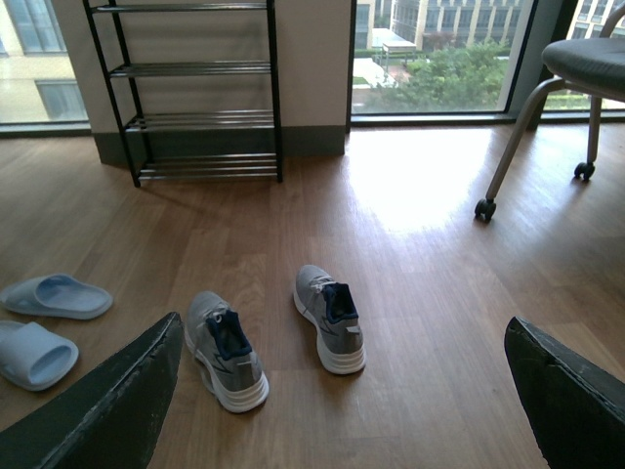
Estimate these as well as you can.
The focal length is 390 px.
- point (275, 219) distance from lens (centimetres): 113
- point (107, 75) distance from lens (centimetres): 121
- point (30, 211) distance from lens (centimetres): 118
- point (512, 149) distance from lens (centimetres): 104
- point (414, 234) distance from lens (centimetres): 106
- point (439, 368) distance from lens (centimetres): 69
